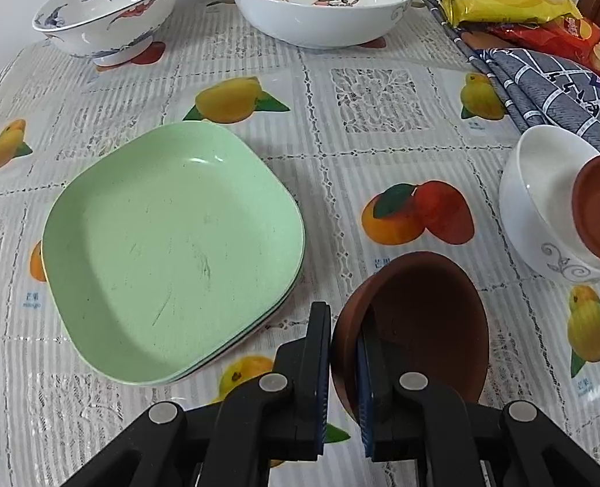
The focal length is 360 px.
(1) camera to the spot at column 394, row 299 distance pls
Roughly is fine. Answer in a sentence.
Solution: The spot at column 394, row 299 appears at a camera distance of 13 centimetres.
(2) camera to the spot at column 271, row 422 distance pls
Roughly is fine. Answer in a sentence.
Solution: The spot at column 271, row 422 appears at a camera distance of 7 centimetres.
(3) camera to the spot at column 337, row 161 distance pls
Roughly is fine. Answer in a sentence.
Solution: The spot at column 337, row 161 appears at a camera distance of 25 centimetres.
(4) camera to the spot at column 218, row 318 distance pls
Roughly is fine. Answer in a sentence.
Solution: The spot at column 218, row 318 appears at a camera distance of 19 centimetres.
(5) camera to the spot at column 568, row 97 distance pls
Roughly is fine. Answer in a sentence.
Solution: The spot at column 568, row 97 appears at a camera distance of 23 centimetres.
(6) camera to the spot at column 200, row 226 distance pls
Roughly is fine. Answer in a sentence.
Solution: The spot at column 200, row 226 appears at a camera distance of 21 centimetres.
